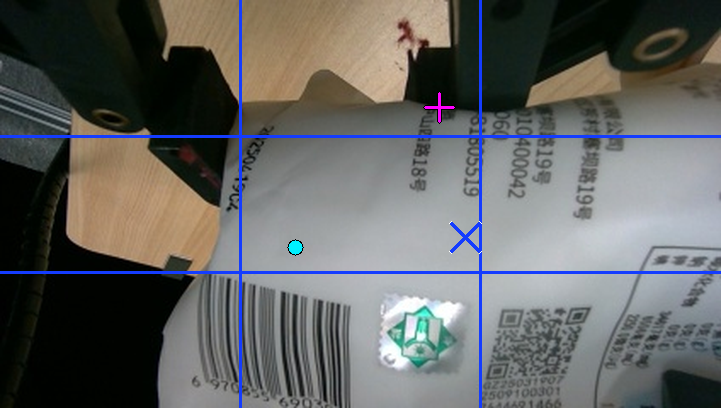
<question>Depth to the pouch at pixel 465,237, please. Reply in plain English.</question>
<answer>The pouch at pixel 465,237 has a depth from the camera of 60 mm.</answer>
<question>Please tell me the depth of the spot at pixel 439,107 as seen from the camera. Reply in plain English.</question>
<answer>Relative to the camera, the spot at pixel 439,107 sits at a depth of 64 mm.</answer>
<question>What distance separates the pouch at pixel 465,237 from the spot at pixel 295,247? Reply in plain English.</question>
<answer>Taking depth into account, the pouch at pixel 465,237 and the spot at pixel 295,247 are 29 mm apart.</answer>
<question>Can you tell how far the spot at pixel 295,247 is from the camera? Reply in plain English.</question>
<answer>The spot at pixel 295,247 has a depth from the camera of 65 mm.</answer>
